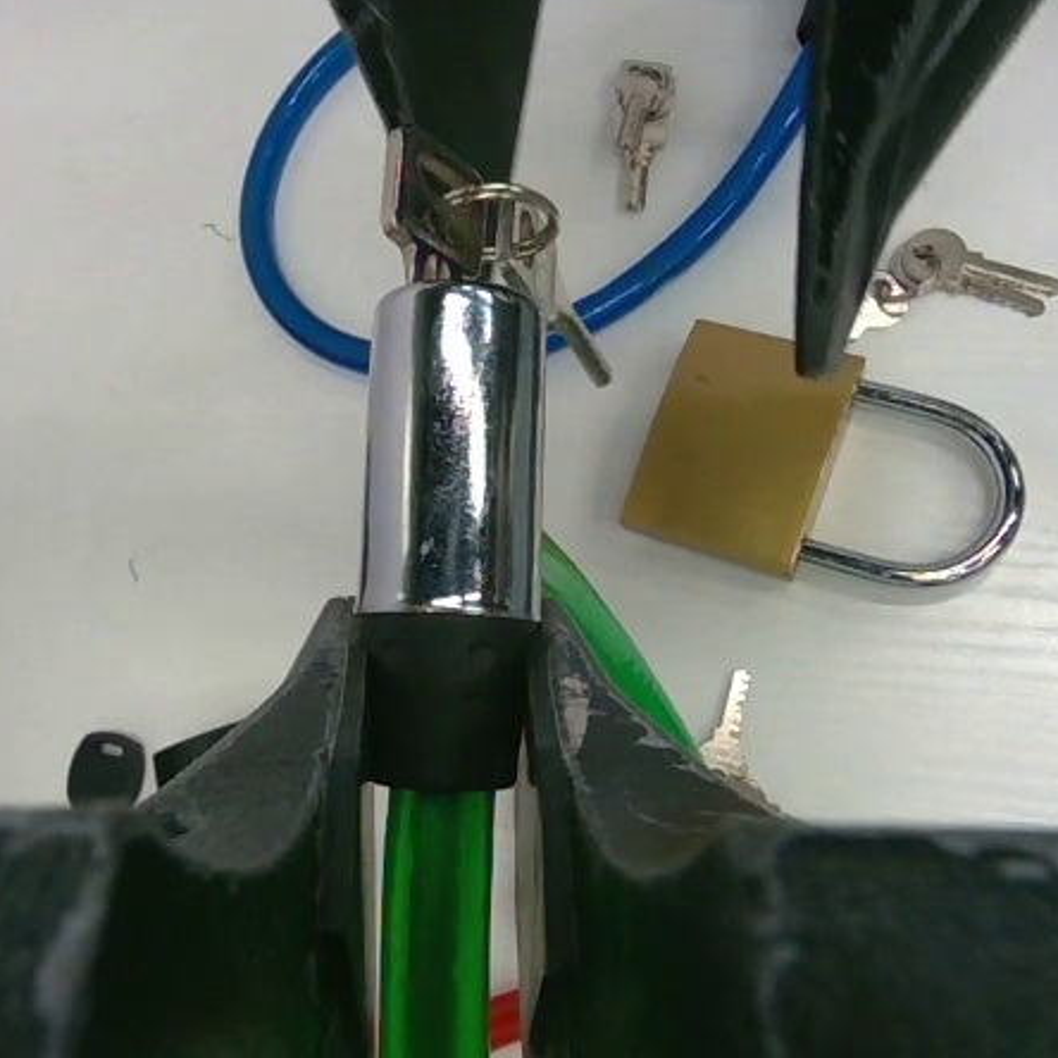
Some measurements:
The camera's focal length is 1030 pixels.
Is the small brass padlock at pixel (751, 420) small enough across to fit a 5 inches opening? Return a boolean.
true

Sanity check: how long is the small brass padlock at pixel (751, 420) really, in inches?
3.9 inches

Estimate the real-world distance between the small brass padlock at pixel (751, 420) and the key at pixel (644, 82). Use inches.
5.4 inches

